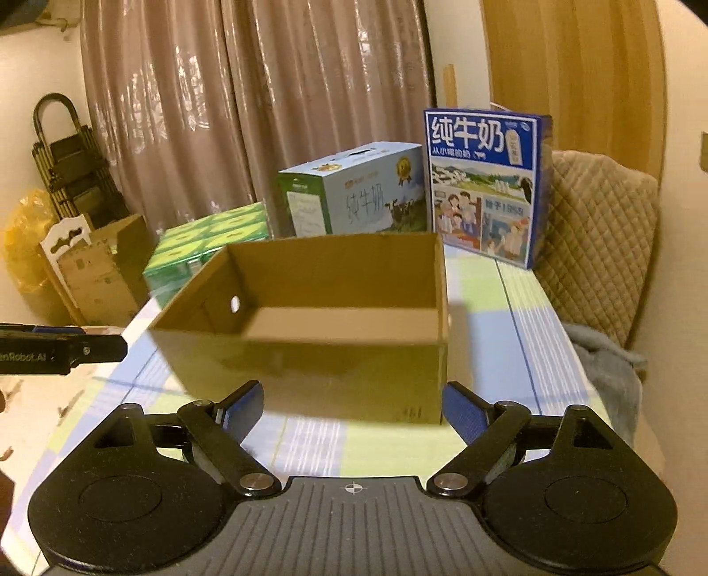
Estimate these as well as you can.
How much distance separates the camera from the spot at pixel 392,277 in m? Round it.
0.47
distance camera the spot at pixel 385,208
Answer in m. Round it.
0.60
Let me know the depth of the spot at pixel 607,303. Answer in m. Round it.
0.65
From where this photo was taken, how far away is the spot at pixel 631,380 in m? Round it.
0.53
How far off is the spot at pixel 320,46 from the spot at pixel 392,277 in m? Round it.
1.23
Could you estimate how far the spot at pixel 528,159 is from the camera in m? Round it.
0.44
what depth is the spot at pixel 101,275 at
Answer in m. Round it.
1.02
